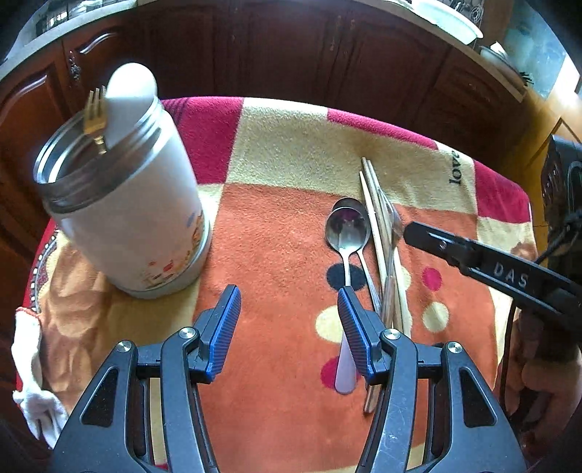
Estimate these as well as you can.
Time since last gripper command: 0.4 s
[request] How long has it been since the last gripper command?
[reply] 0.4 s
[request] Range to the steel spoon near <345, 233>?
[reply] About 8.1 inches from the camera.
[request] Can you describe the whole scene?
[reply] A colourful patterned cloth covers a table in a room with dark wooden cabinets. A white container with utensils in it stands on the left, and spoons and thin sticks lie together on the cloth to the right. Black gripper fingers with blue tips reach in from the bottom, and a black arm-like device is at the right edge.
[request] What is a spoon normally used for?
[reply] Eating or stirring food
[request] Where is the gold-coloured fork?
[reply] It is in the white container on the left.
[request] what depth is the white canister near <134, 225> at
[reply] Somewhere near 3.6 inches.
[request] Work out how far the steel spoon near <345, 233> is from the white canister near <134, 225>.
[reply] Roughly 6.8 inches in a straight line.
